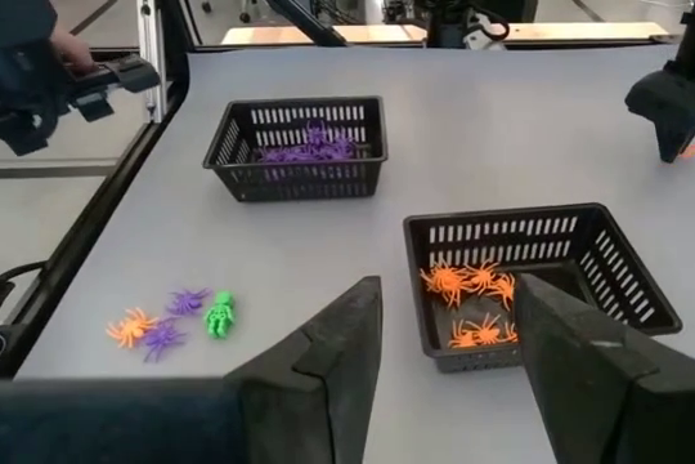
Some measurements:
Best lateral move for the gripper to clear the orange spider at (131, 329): right.
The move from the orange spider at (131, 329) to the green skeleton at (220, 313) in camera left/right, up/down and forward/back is 6 centimetres to the right, 1 centimetre up and 0 centimetres forward.
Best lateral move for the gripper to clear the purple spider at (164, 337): right.
